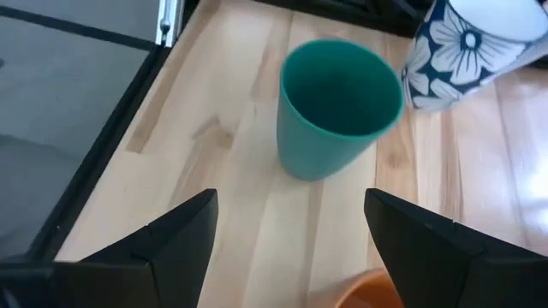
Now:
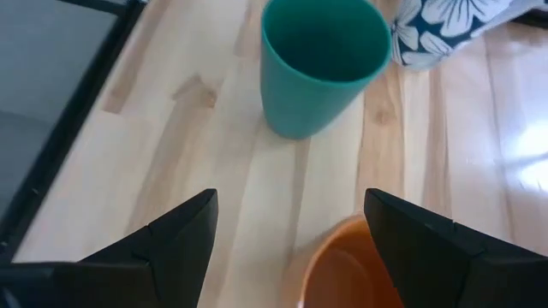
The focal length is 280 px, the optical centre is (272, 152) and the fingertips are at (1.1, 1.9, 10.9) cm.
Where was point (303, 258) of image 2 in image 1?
[321, 304]
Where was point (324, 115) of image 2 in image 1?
[336, 162]
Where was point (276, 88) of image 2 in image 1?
[291, 137]
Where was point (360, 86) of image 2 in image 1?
[372, 138]
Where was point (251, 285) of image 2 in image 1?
out of view
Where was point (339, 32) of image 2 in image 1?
[352, 85]
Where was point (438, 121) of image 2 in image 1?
[451, 163]
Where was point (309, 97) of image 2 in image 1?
[322, 146]
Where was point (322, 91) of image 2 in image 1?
[334, 142]
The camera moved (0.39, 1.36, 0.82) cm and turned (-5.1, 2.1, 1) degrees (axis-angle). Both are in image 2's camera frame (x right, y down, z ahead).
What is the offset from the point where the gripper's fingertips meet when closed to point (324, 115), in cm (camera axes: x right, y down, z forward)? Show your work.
In image 1: (336, 162)
Lens distortion: small
Without the rotation = (336, 162) rotated by (5.1, -2.1, -1) degrees = (325, 136)
Parallax in y = 136 - 115 = 21 px
Pixels from centre = 136 - 152 = -16 px
Depth = (focal length * move down - pixels from centre * move ahead) / parallax = (280 * 1.36 - (-16) * 0.82) / 21 = (380.8 - (-13.12)) / 21 = 393.92 / 21 = 18.8 cm
Right of the camera = (x - centre x) * depth / focal length = (324 - 272) * 18.8 / 280 = 3.5 cm
Down from the camera = (y - centre y) * depth / focal length = (115 - 152) * 18.8 / 280 = -2.5 cm
From the fingertips = (right, down, depth) - fingertips = (3.5, -2.5, 18.8) - (1.1, 1.9, 10.9) = (2.4, -4.4, 7.9) cm
Would the fingertips close on that exact spot? no
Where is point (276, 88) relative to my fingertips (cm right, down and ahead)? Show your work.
In image 1: (291, 137)
Lens distortion: small
Without the rotation = (291, 137) rotated by (5.1, -2.1, -1) degrees = (280, 112)
Parallax in y = 112 - 88 = 24 px
Pixels from centre = 112 - 152 = -40 px
Depth = (focal length * move down - pixels from centre * move ahead) / parallax = (280 * 1.36 - (-40) * 0.82) / 24 = (380.8 - (-32.8)) / 24 = 413.6 / 24 = 17.2 cm
Right of the camera = (x - centre x) * depth / focal length = (276 - 272) * 17.2 / 280 = 0.2 cm
Down from the camera = (y - centre y) * depth / focal length = (88 - 152) * 17.2 / 280 = -3.9 cm
From the fingertips = (right, down, depth) - fingertips = (0.2, -3.9, 17.2) - (1.1, 1.9, 10.9) = (-0.9, -5.8, 6.3) cm
Would the fingertips close on that exact spot? no
